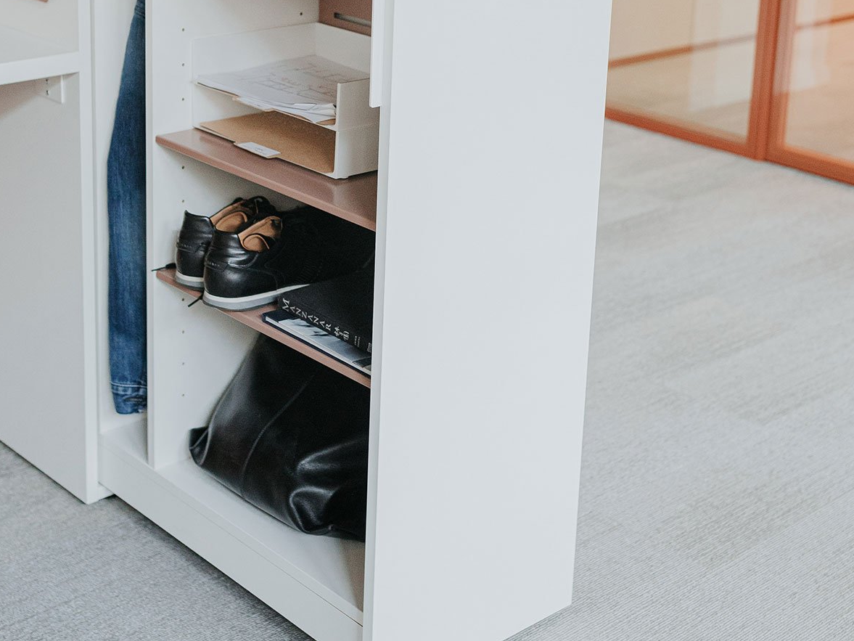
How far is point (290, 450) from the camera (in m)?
1.94
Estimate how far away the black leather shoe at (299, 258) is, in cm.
190.8
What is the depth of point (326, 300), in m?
1.80
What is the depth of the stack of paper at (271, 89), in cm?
190.7
